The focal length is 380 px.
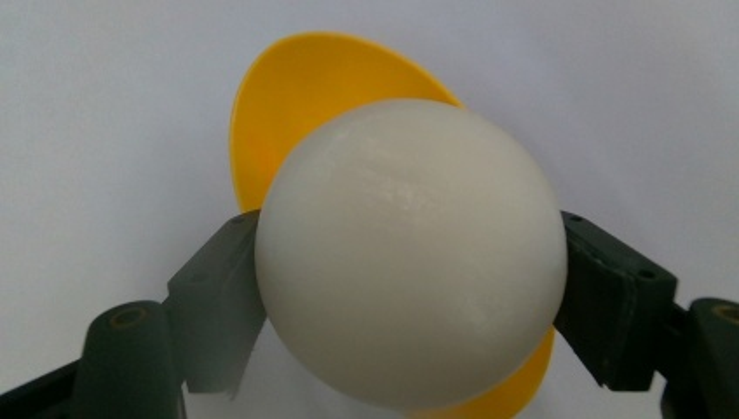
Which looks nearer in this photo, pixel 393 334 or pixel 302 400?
pixel 393 334

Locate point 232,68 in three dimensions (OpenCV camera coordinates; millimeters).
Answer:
(-65, -67, 180)

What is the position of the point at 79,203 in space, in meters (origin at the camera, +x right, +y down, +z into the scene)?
(-0.136, -0.003, 0.176)

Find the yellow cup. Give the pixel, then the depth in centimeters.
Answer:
[305,105], 13.7 centimeters

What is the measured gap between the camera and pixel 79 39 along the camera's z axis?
18.9cm

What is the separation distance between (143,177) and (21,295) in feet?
0.250

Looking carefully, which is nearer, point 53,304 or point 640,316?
point 640,316

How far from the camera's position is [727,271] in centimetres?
15.0

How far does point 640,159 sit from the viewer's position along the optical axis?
159 mm

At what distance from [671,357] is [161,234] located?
182mm

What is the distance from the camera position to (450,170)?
69mm

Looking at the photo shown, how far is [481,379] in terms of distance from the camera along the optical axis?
2.77 inches

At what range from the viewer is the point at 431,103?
79 mm

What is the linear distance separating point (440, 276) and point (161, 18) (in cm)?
19.8

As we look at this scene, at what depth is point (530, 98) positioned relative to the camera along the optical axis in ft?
0.546

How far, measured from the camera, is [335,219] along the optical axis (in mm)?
69

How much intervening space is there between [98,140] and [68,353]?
0.098 meters
